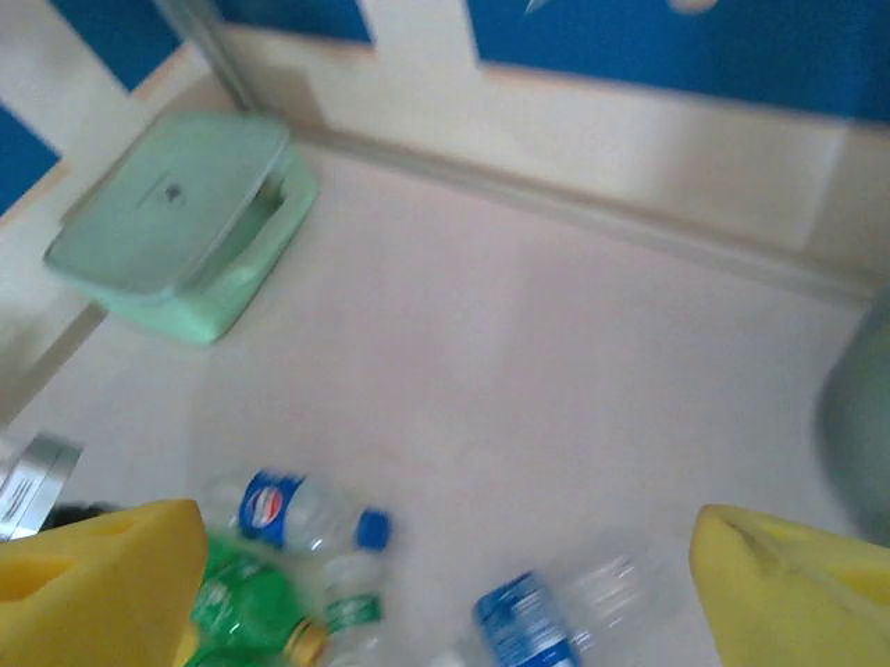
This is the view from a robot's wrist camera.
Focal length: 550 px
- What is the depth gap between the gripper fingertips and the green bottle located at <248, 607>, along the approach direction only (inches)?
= 7.3
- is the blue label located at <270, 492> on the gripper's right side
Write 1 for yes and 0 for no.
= 0
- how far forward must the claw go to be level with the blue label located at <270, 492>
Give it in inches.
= 9.9
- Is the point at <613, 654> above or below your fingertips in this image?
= below
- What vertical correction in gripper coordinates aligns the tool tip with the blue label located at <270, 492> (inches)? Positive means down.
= 9.0
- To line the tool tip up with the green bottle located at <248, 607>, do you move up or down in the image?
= down
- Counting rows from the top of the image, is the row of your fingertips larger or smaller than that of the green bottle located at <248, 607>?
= smaller
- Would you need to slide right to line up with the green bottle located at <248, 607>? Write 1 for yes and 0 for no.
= 0
